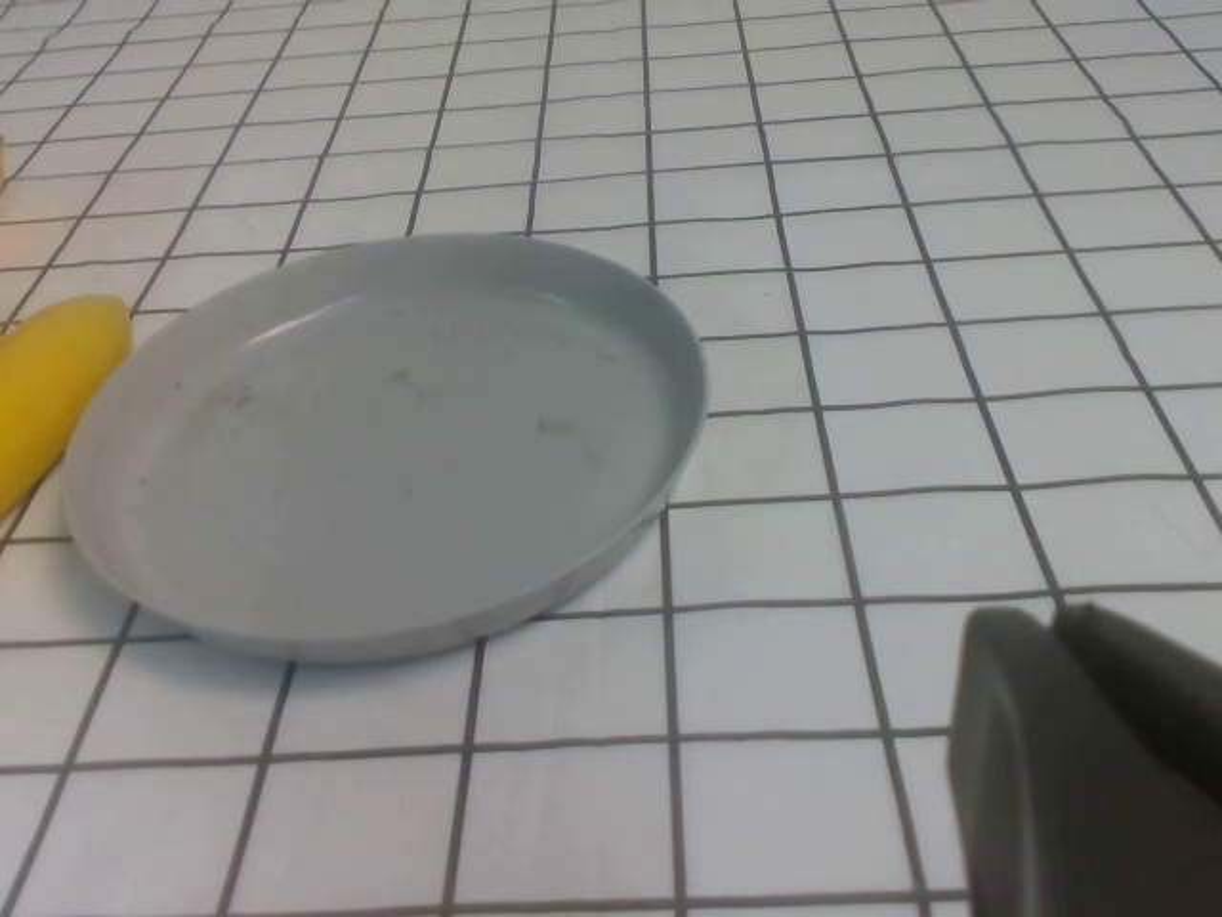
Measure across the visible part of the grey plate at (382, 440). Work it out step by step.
Physical size ~ 17.7 cm
Edges: (65, 508), (706, 392)
Size in pixels = sqrt((706 - 65)**2 + (508 - 392)**2) = 651 px
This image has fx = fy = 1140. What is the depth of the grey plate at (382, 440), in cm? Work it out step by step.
Depth = focal length * physical size / size in pixels = 1140 * 17.7 / 651 = 31.0 cm
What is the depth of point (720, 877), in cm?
23.1
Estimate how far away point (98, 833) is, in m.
0.250
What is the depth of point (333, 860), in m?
0.241
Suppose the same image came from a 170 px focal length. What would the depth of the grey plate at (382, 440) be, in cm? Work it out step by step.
Depth = focal length * physical size / size in pixels = 170 * 17.7 / 651 = 4.6 cm
